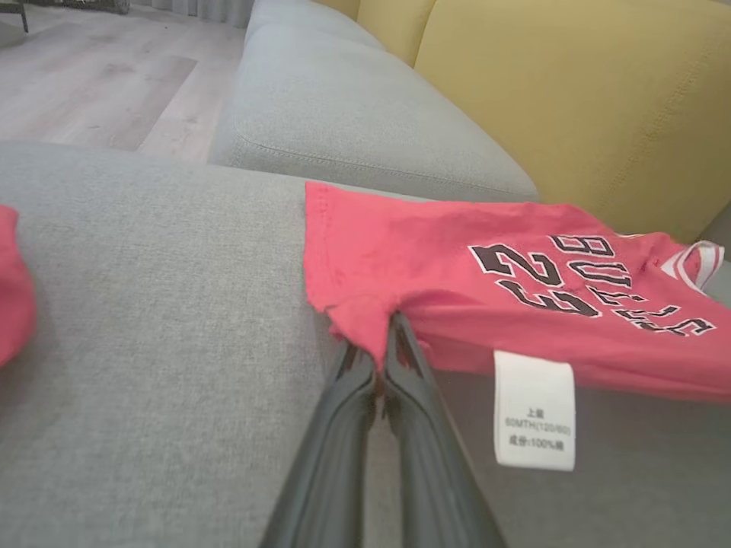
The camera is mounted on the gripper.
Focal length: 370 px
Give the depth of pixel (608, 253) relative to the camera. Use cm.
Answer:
34.5 cm.
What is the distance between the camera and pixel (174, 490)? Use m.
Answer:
Somewhere near 0.136 m.
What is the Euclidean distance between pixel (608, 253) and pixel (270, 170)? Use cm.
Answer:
Roughly 42.1 cm.
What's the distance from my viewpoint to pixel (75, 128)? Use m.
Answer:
Maybe 1.113 m.
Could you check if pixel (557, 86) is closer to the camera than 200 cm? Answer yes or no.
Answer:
Yes
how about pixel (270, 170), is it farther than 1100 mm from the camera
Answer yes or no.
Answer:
No
